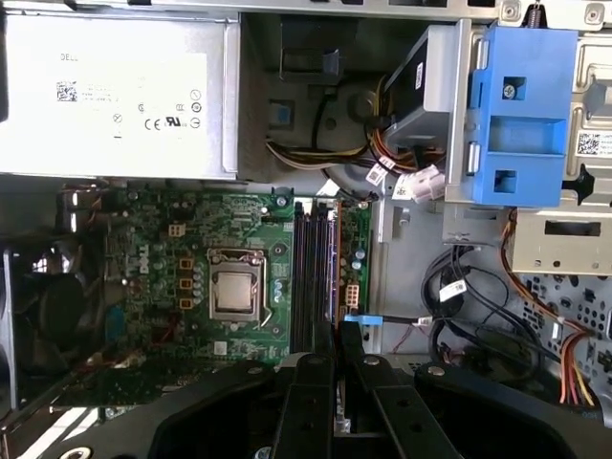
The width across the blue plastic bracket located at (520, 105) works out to 4.3 centimetres.
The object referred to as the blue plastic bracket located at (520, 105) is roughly 8.2 centimetres long.
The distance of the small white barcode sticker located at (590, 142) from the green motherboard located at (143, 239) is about 33.1 centimetres.
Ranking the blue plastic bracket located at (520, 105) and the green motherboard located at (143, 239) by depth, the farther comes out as the green motherboard.
